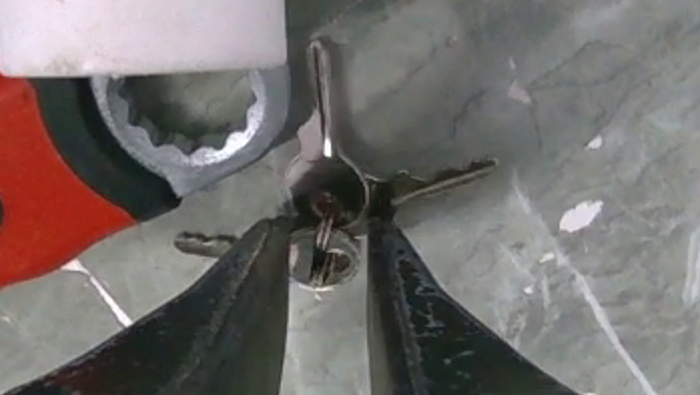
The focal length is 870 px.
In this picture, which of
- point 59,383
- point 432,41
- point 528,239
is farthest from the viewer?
point 528,239

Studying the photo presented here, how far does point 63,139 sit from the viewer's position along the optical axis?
0.13 metres

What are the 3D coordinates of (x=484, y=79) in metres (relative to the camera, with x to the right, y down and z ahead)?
(0.022, -0.020, 0.141)

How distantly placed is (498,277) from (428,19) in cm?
5.5

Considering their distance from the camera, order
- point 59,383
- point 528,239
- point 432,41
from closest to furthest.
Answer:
point 59,383 < point 432,41 < point 528,239

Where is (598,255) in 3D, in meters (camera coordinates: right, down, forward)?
(0.047, 0.011, 0.162)

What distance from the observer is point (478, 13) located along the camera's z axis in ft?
0.44

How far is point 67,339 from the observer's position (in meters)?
0.17

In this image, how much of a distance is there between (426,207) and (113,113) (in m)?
0.06

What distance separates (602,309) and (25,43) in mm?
121

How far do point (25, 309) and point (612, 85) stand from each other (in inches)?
4.45

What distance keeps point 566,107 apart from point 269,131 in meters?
0.05

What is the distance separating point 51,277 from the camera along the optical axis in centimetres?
15.9

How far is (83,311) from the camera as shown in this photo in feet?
0.54

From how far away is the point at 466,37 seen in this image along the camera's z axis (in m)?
0.14

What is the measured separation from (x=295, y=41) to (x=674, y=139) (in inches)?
2.68

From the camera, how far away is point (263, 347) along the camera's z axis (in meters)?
0.11

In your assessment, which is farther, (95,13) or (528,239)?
(528,239)

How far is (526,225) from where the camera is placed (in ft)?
0.52

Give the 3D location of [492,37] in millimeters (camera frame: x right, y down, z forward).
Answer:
(23, -26, 136)

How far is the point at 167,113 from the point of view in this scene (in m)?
0.14

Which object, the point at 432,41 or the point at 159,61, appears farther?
the point at 432,41

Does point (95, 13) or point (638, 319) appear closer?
point (95, 13)
